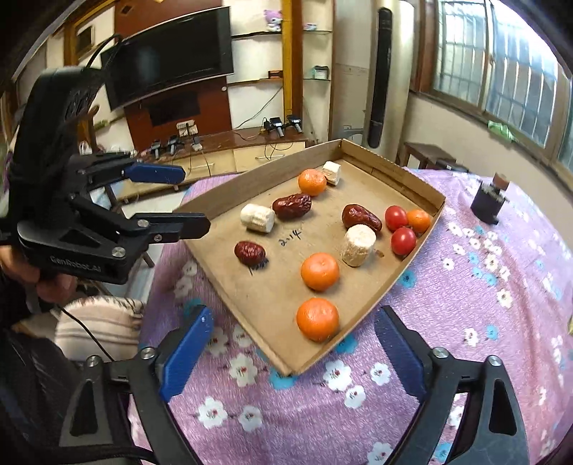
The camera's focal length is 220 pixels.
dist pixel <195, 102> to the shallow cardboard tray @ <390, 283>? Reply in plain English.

I get 2.133 m.

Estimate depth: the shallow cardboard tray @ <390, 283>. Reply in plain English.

0.174 m, roughly.

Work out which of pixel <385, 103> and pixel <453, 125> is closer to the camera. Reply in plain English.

That would be pixel <453, 125>.

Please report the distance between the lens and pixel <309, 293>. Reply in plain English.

Pixel <309, 293> sits about 0.198 m away.

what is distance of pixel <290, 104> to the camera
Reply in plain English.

Pixel <290, 104> sits about 1.677 m away.

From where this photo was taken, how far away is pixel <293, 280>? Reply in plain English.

It's 0.206 m away.

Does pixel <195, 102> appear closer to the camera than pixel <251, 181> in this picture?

No

